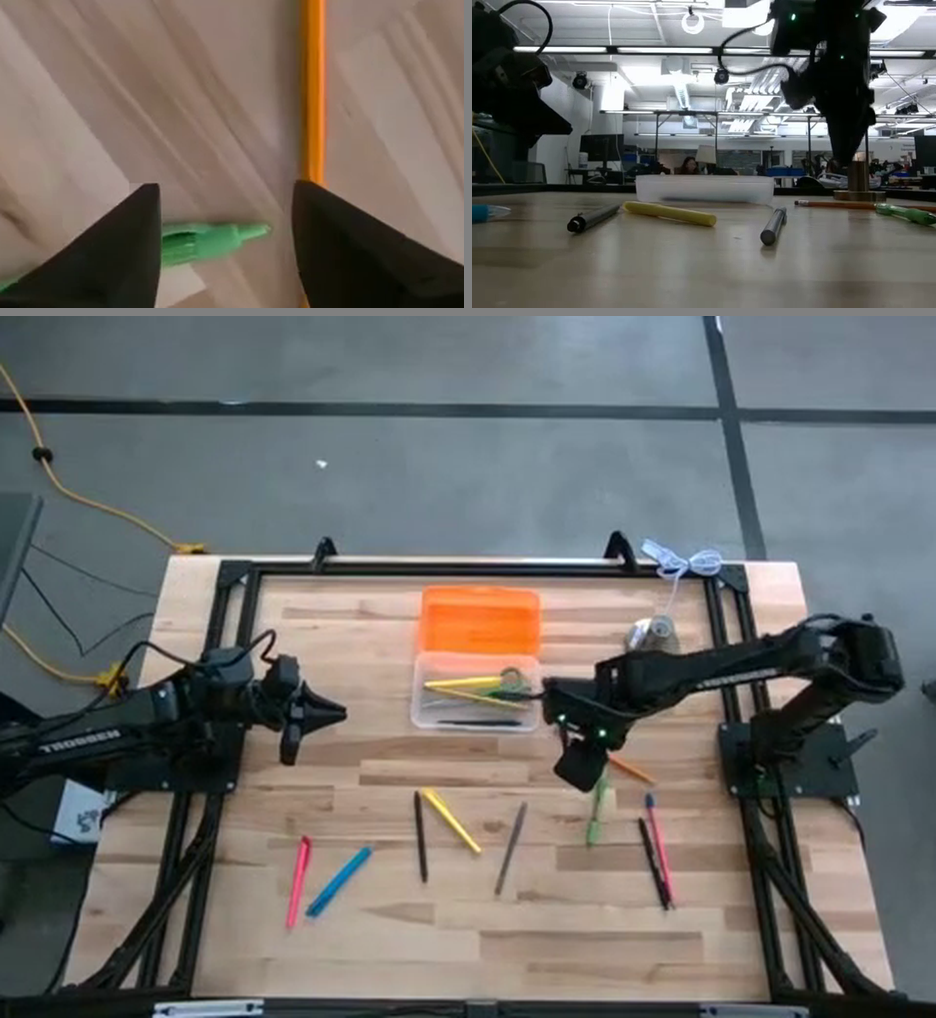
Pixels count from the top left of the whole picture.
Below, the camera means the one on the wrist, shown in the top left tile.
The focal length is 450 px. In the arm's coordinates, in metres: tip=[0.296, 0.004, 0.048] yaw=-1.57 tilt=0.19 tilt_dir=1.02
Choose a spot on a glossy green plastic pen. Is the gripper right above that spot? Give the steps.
Glossy green plastic pen: at (195, 243)
Where the gripper would land: (237, 131)
Gap right in the image: about -0.014 m
Gap up in the image: about -0.044 m
Image right, in the arm's axes = (cos(yaw), sin(yaw)) = (cos(-1.57), sin(-1.57)) = (0.001, -1.000)
Image up, in the arm's axes = (-sin(yaw), cos(yaw)) = (1.000, 0.001)
Move = gap right * image right + gap up * image up = -0.014 * (0.001, -1.000) + (-0.044) * (1.000, 0.001) = (-0.044, 0.014) m
Goal = tip + move = (0.296, 0.004) + (-0.044, 0.014) = (0.252, 0.018) m
Distance to move = sqrt((-0.044)^2 + 0.014^2) = 0.046 m
Lined up (within 0.02 m)? 0.046 >= 0.02, so no
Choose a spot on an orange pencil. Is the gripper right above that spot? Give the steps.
Orange pencil: at (311, 81)
Where the gripper would land: (237, 131)
Gap right in the image: about 0.025 m
Gap up in the image: about 0.020 m
Image right, in the arm's axes = (cos(yaw), sin(yaw)) = (cos(-1.57), sin(-1.57)) = (0.001, -1.000)
Image up, in the arm's axes = (-sin(yaw), cos(yaw)) = (1.000, 0.001)
Move = gap right * image right + gap up * image up = 0.025 * (0.001, -1.000) + 0.020 * (1.000, 0.001) = (0.020, -0.025) m
Goal = tip + move = (0.296, 0.004) + (0.020, -0.025) = (0.316, -0.021) m
Distance to move = sqrt(0.020^2 + (-0.025)^2) = 0.032 m
Lined up (within 0.02 m)? 0.032 >= 0.02, so no
